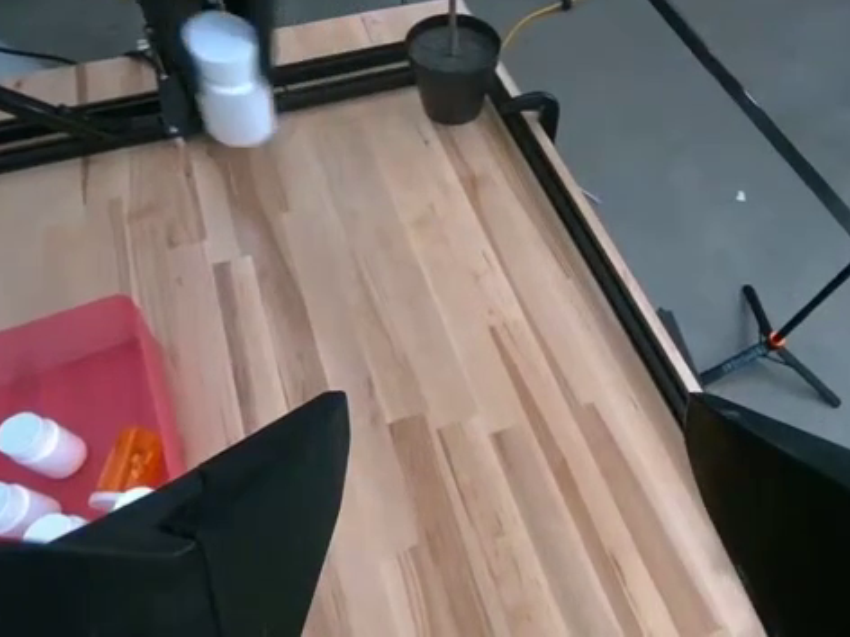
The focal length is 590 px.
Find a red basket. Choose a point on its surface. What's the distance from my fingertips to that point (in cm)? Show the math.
Where the fingertips would meet: pixel (528, 412), depth: about 10.9 cm
Red basket: pixel (71, 367), depth: about 59.1 cm
Ahead = object depth - fingertip depth = 59.1 - 10.9 = 48.2 cm
Right of the fingertips: about -41.9 cm
Down from the fingertips: about 3.7 cm
Total distance = sqrt(ahead^2 + right^2 + down^2) = sqrt(48.2^2 + (-41.9)^2 + 3.7^2) = 64.0 cm
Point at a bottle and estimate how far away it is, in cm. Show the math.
Pixel: (218, 35)
Edges: (199, 85), (260, 71)
Span in the image = sqrt((260 - 199)^2 + (85 - 71)^2) = 63 px
Physical span: about 3.6 cm
Distance from the camera = focal length * physical span / span in the image = 590 * 3.6 / 63 = 33.7 cm
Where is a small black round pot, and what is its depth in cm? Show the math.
Pixel: (454, 76)
Edges: (413, 69), (494, 69)
Span in the image = 494 - 413 = 81 px
Physical span: about 10.1 cm
Distance from the camera = focal length * physical span / span in the image = 590 * 10.1 / 81 = 73.6 cm
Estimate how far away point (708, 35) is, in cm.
235.0
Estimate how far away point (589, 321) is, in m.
0.648
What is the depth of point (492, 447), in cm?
57.1
